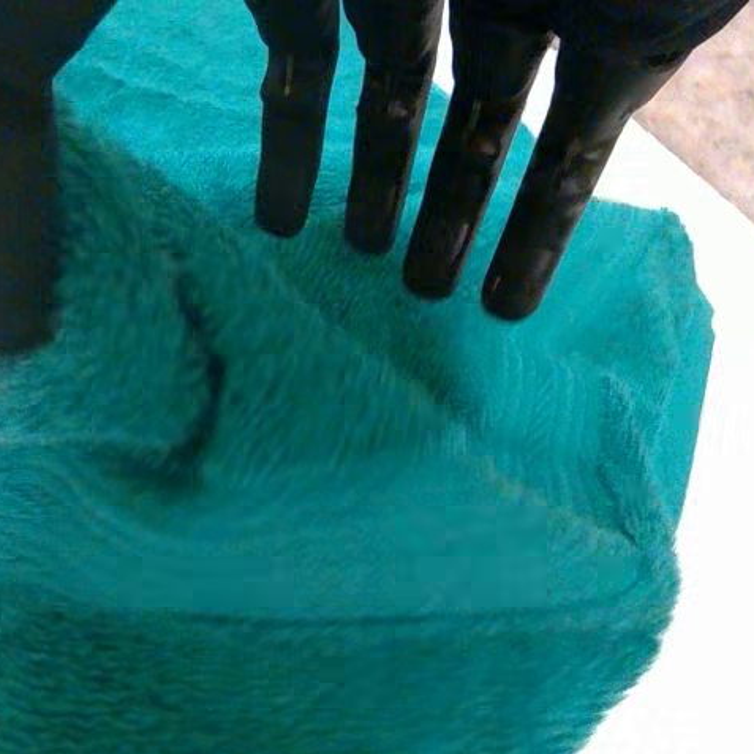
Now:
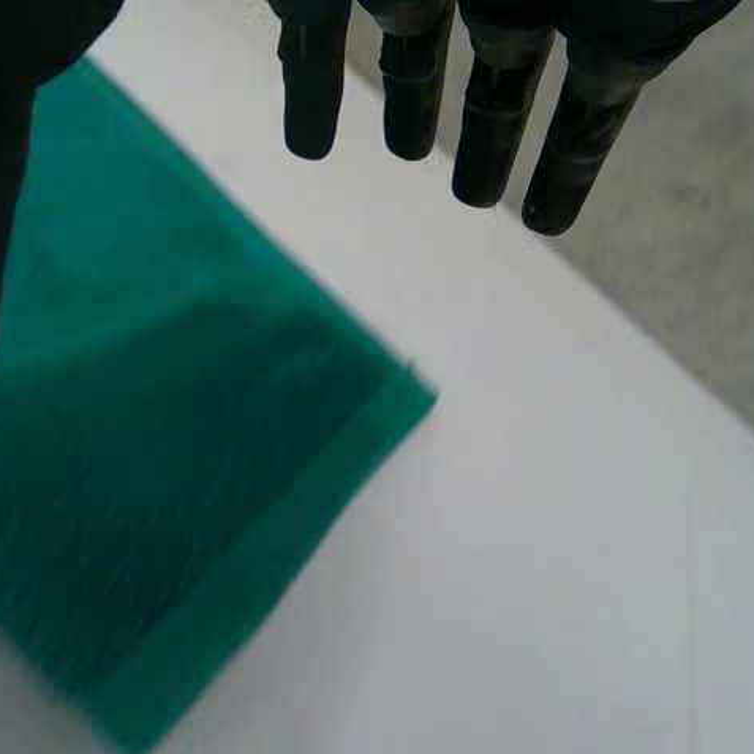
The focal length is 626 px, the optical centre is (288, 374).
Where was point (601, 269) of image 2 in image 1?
out of view
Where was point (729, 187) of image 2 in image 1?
out of view
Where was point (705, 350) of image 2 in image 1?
out of view
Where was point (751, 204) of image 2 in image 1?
out of view
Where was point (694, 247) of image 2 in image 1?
out of view
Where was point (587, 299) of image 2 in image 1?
out of view
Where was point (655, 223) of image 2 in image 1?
out of view
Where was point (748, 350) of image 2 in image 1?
out of view
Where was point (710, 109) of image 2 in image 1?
out of view
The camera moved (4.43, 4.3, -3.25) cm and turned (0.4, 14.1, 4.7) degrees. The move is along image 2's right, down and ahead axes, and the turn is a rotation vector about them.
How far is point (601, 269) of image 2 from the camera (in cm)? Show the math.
In image 1: out of view, so can't triangulate
Depth by eye ≈ 58.5 cm
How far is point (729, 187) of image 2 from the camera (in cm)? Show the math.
In image 1: out of view, so can't triangulate
Depth by eye ≈ 51.3 cm
